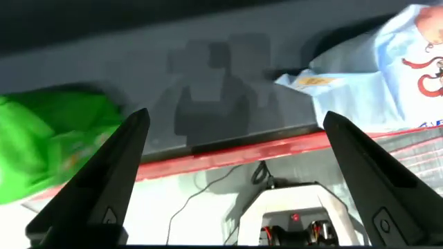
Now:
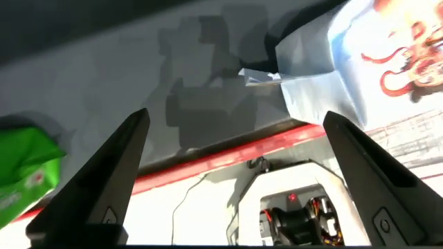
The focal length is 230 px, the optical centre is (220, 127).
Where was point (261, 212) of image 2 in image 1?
[261, 229]
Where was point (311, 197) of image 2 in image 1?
[312, 220]
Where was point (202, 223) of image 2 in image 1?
[198, 233]
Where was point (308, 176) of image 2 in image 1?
[312, 198]
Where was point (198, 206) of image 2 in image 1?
[196, 216]
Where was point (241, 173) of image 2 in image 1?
[245, 187]
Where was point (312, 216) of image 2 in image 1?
[312, 239]
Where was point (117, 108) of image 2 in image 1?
[180, 88]
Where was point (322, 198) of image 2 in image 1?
[324, 224]
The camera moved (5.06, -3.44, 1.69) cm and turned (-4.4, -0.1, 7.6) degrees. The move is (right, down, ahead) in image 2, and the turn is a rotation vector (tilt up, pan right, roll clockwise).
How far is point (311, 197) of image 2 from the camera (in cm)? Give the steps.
Same point in image 1: (312, 220)
Lens distortion: small
Corrected for the turn = (312, 220) rotated by (4.4, 0.1, -7.6) degrees = (320, 188)
Disparity in x = 320 − 311 = 9 px, too small to triangulate
Depth by eye ≈ 93.4 cm
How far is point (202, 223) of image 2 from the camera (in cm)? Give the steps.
Same point in image 1: (198, 233)
Lens distortion: small
Corrected for the turn = (198, 233) rotated by (4.4, 0.1, -7.6) degrees = (212, 214)
Disparity in x = 212 − 202 = 10 px
Pixels from centre = 212 − 220 = -8 px
Depth = (focal length × move right − pixels from centre × move ahead) / disparity = (230 × 5.06 − (-8) × 1.69) / 10 = (1163.8 − (-13.52)) / 10 = 1177.32 / 10 = 117.7 cm
